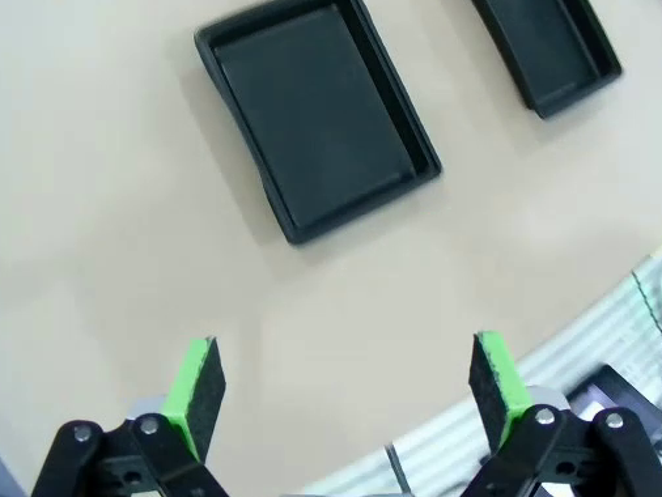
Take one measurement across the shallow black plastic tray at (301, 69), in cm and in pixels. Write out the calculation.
Physical size ≈ 18.3 cm
Edge pixels: (269, 3), (367, 209)
Size in the image = √((367 − 269)² + (209 − 3)²) = 228 px
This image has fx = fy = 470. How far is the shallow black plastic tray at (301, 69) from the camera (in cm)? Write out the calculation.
Distance from the camera = focal length × physical size / size in the image = 470 × 18.3 / 228 = 37.7 cm
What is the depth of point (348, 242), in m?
0.389
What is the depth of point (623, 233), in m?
0.464
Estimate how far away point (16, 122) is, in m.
0.325
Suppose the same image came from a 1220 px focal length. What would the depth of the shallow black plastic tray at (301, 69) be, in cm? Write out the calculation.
Distance from the camera = focal length × physical size / size in the image = 1220 × 18.3 / 228 = 97.9 cm
